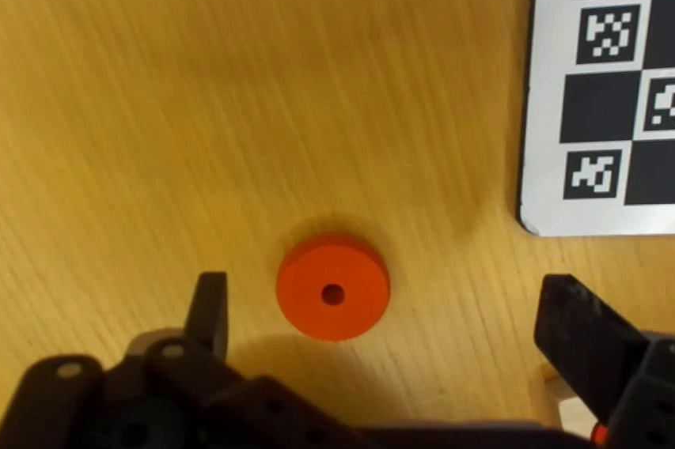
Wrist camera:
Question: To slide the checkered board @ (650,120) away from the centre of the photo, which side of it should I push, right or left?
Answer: Left

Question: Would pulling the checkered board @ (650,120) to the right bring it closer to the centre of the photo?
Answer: No

